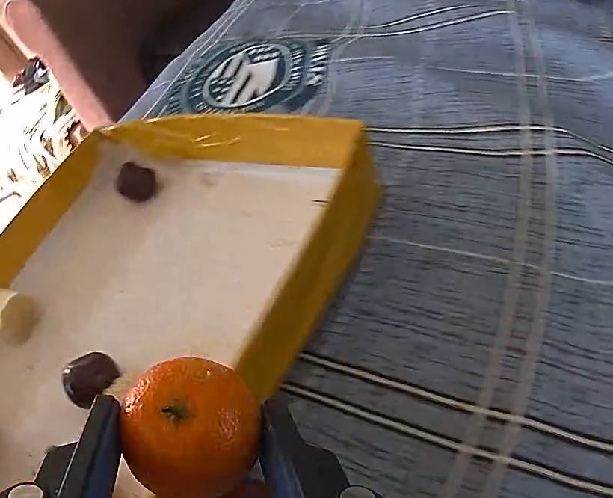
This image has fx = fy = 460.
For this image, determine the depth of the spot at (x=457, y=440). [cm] 15.6 centimeters
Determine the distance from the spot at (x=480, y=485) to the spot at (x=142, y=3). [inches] 59.6 inches
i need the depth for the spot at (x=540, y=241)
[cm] 19.8 centimeters
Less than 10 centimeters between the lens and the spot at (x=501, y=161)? No
